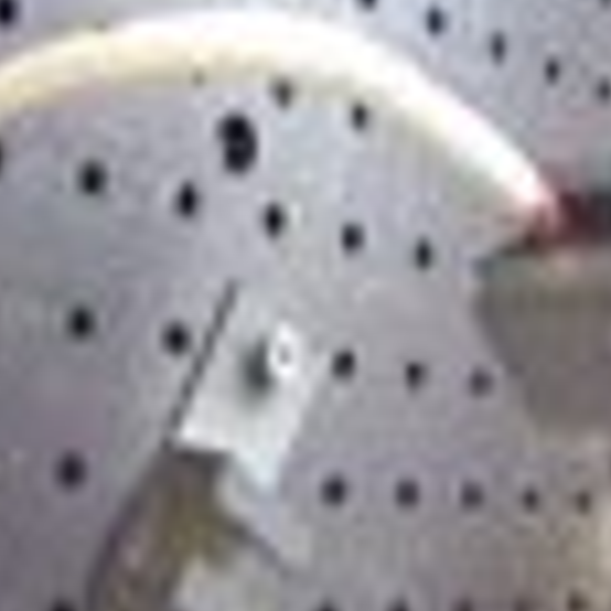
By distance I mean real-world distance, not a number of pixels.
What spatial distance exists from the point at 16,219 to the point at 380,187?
0.102 meters

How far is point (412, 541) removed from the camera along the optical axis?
305 mm

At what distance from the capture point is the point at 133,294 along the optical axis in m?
0.254

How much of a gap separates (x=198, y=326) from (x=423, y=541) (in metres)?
0.084

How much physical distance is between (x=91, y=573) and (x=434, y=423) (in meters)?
0.105

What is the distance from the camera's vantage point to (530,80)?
0.332 meters

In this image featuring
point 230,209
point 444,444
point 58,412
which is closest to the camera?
point 58,412

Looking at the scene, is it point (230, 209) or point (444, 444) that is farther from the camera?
point (444, 444)

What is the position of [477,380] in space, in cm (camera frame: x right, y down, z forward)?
(5.0, 1.6, 32.6)

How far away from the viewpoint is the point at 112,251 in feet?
0.824

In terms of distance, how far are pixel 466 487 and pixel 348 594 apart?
0.049m

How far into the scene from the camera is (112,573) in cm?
25.0

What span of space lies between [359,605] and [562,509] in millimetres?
82

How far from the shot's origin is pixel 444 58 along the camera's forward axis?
311 millimetres

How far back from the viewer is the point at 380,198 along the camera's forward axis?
29.7 cm

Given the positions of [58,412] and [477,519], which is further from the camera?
[477,519]

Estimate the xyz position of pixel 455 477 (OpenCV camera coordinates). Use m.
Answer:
(0.042, 0.036, 0.314)

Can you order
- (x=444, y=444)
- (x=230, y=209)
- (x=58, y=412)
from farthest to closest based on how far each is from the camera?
(x=444, y=444) > (x=230, y=209) > (x=58, y=412)

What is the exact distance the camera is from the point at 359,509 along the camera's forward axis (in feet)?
0.962

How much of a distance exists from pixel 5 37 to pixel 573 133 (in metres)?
0.184

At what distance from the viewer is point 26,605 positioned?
0.239 m

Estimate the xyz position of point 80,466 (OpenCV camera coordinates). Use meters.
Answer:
(-0.050, 0.027, 0.249)
